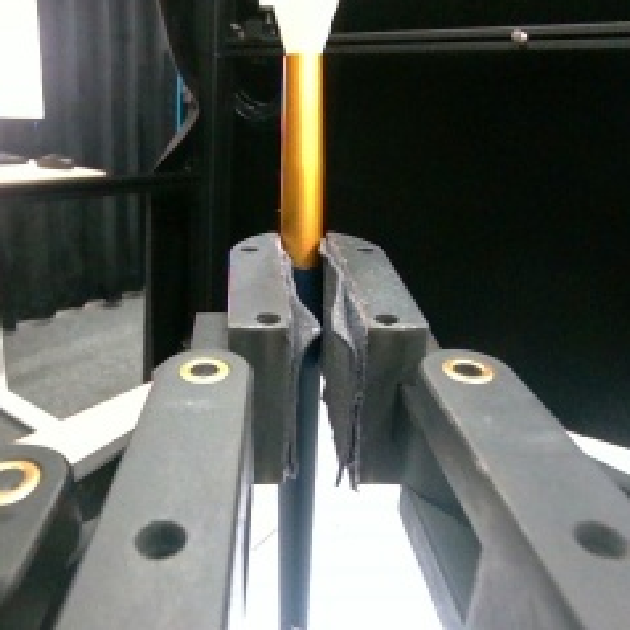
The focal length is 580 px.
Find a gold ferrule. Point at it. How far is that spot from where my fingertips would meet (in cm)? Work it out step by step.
Where the fingertips would meet: pixel (287, 287), depth ≈ 10.8 cm
Gold ferrule: pixel (303, 101), depth ≈ 10.7 cm
Forward = object depth - fingertip depth = 10.7 - 10.8 = -0.1 cm
Right of the fingertips ≈ 0.3 cm
Down from the fingertips ≈ -3.5 cm
Total distance = sqrt(forward^2 + right^2 + down^2) = sqrt((-0.1)^2 + 0.3^2 + (-3.5)^2) = 3.5 cm
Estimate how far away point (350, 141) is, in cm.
115.0
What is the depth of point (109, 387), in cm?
195.7
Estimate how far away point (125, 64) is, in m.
2.492
